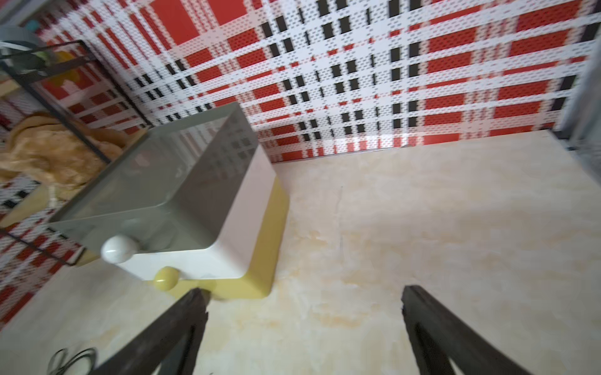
Because of the white knob at [120, 247], which side of the frame is the risky lane, right or left?
A. left
B. right
Answer: A. left
Which direction, left or right, would you tug the yellow knob at [167, 275] to get it farther from the middle of the image?
A. right
B. left
Answer: B. left
